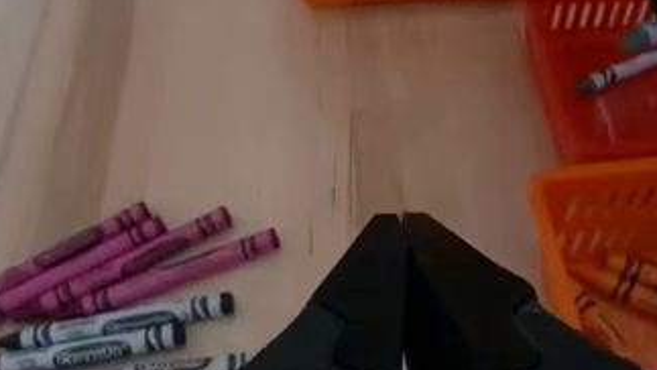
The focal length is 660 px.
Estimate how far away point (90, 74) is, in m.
0.33
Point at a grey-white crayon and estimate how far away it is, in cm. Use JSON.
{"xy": [206, 307], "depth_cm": 25.6}
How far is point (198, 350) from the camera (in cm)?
25.2
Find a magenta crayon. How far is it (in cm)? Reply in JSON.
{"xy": [214, 220], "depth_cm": 27.6}
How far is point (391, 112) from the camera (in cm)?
30.9
